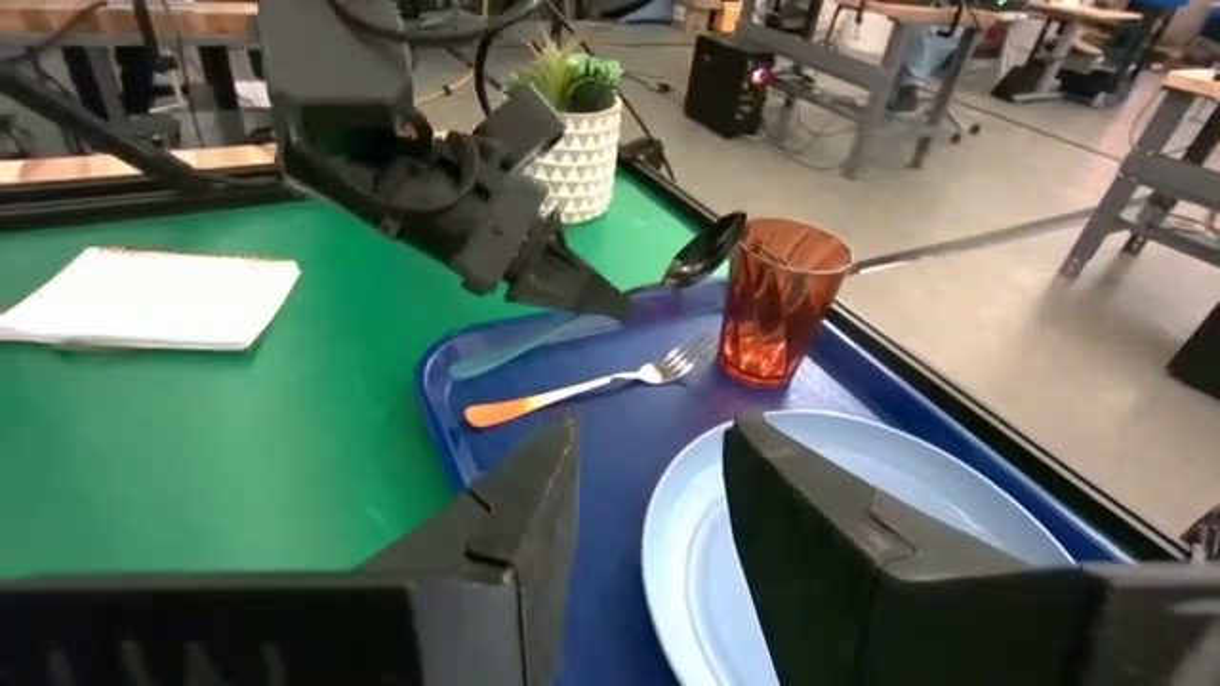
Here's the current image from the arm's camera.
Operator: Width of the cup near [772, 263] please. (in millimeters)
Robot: The cup near [772, 263]: about 75 millimeters.
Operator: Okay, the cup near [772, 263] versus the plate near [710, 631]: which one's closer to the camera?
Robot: I'd say the plate.
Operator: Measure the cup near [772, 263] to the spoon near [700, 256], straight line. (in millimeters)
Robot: Roughly 77 millimeters.
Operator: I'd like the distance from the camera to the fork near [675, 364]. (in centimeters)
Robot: The depth is 51.2 centimeters.
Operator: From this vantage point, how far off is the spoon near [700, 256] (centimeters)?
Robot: Its depth is about 39.1 centimeters.
